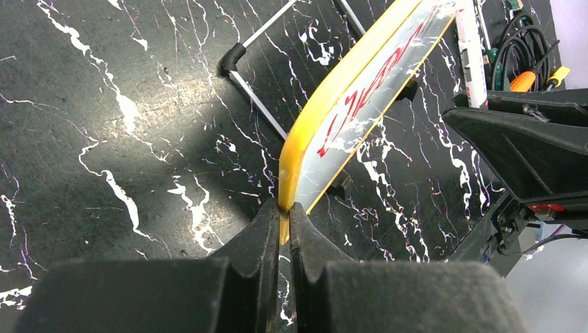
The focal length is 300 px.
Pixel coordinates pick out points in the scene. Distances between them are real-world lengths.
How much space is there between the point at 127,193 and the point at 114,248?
0.135 ft

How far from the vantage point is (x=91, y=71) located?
0.209 metres

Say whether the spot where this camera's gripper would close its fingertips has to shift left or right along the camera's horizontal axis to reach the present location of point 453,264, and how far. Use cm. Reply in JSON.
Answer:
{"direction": "right", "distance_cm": 2.1}

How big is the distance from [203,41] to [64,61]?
99 mm

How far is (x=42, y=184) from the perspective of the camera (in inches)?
7.80

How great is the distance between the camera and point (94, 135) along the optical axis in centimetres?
21.1

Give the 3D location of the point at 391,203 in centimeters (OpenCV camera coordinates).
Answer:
(12.3, 4.1, 35.9)

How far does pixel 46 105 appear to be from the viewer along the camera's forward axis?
198mm

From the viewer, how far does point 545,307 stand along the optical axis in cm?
57.7

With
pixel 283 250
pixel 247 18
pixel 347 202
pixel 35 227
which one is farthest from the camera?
pixel 347 202

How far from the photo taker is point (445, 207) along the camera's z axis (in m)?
0.412

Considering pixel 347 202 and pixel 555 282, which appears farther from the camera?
pixel 555 282

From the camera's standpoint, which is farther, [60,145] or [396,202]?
[396,202]

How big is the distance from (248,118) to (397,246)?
0.242m

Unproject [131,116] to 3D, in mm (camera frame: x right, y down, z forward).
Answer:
(-117, -40, 222)

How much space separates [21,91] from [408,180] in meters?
0.374

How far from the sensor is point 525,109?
0.183m

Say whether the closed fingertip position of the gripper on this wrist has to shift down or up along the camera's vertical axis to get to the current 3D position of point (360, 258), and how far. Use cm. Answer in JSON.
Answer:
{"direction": "down", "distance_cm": 8.3}

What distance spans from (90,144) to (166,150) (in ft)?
0.168

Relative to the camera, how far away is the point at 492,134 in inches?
7.51

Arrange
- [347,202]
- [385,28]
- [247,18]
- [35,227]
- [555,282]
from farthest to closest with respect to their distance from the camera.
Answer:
[555,282]
[347,202]
[247,18]
[35,227]
[385,28]

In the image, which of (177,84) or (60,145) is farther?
(177,84)

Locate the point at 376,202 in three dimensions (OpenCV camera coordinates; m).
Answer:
(0.102, 0.038, 0.347)

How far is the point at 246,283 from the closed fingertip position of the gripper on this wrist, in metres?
0.107

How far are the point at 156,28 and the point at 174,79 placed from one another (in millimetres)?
39

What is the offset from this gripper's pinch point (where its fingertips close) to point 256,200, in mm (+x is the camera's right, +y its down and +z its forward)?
(-27, 10, 125)

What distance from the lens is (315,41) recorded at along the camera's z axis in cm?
29.8
